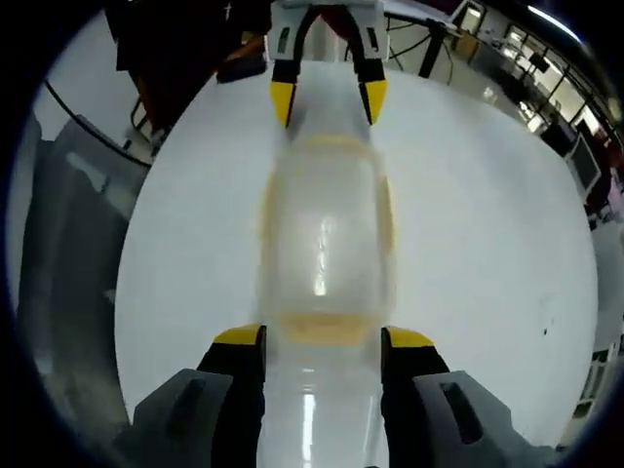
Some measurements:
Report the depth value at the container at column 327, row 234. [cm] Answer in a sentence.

I'd estimate 17.8 centimetres.

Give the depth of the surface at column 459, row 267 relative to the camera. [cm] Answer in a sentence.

I'd say 17.0 centimetres.

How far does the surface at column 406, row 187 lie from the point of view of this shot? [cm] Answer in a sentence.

That's 19.7 centimetres.

